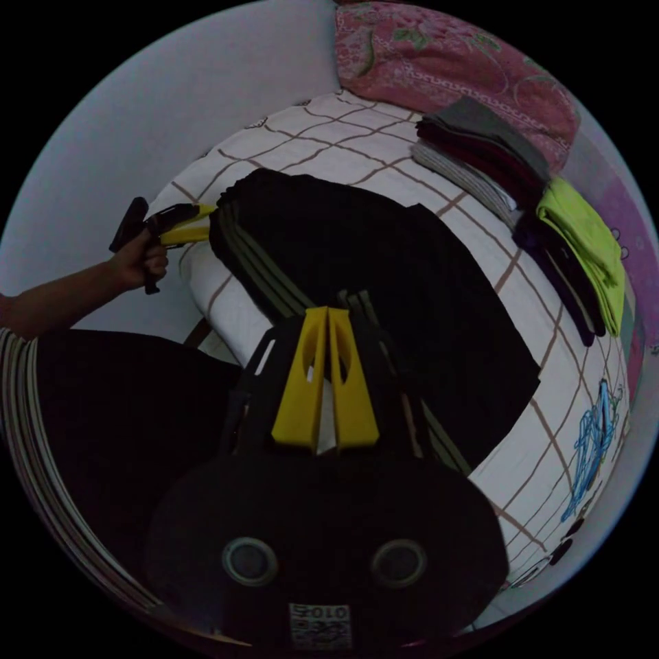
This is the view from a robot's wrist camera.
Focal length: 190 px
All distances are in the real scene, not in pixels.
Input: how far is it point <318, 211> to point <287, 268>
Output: 4.4 in
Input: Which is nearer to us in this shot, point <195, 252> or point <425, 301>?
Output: point <425, 301>
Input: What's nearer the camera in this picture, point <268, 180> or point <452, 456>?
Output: point <452, 456>
